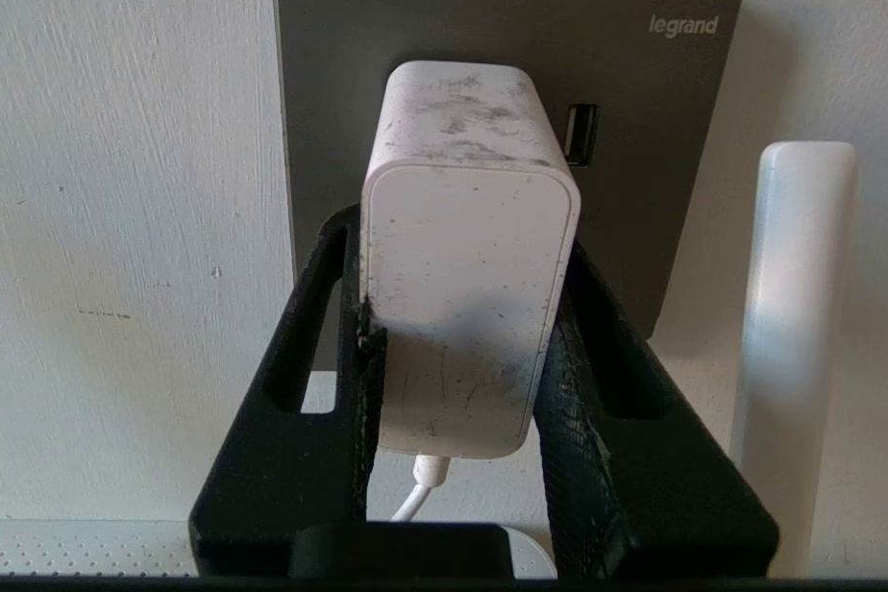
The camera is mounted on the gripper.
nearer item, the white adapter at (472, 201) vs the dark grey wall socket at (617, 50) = white adapter
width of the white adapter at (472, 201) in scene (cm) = 3.0
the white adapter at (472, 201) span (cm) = 7.3
